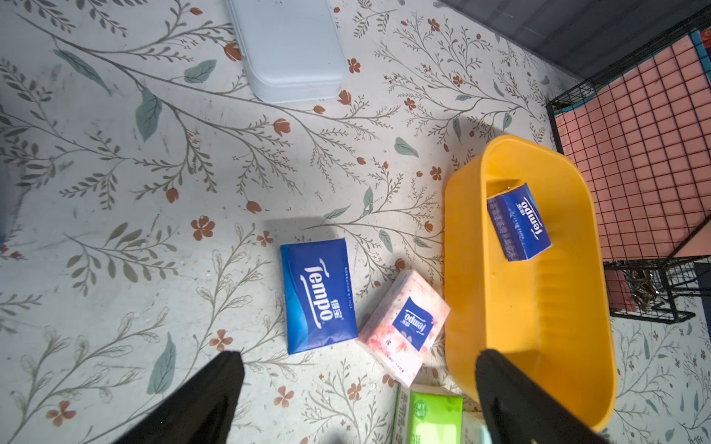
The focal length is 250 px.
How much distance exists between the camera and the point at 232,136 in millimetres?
209

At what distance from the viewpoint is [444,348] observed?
247mm

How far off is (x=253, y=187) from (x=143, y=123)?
88mm

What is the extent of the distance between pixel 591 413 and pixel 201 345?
1.067 ft

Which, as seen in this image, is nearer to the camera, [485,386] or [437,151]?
[485,386]

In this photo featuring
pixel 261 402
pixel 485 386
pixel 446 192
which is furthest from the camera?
pixel 446 192

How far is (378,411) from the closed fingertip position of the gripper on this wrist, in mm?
158

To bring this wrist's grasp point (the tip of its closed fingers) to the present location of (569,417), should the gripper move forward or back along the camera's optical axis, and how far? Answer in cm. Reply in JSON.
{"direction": "back", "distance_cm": 3.2}

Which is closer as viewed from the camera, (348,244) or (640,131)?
(348,244)

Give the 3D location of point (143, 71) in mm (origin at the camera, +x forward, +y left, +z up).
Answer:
(193, 164, 109)

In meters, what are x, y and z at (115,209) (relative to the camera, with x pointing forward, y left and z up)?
(0.172, 0.166, 0.008)

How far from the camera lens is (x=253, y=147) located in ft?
0.702

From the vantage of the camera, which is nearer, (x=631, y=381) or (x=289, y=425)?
(x=289, y=425)

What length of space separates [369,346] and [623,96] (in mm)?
413

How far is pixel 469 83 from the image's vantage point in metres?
0.331

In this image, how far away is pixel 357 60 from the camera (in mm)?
270

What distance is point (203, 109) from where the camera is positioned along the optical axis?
205mm

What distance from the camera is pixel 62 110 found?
171mm

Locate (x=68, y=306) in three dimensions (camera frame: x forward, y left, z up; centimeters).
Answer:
(15.6, 18.0, -4.9)

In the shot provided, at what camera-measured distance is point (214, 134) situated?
0.204 meters

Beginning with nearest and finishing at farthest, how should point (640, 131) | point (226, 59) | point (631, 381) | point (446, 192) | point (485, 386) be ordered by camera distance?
point (485, 386)
point (226, 59)
point (446, 192)
point (640, 131)
point (631, 381)

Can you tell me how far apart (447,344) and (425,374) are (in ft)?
0.108

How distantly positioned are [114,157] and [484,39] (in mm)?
452

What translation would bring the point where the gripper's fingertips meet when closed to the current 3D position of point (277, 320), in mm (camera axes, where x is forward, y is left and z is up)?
(102, 62, -23)

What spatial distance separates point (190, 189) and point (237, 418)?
16.1cm

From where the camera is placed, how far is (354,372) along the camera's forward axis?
0.213 m

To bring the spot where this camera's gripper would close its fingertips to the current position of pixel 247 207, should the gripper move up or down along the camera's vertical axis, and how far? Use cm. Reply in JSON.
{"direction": "up", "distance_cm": 6.1}
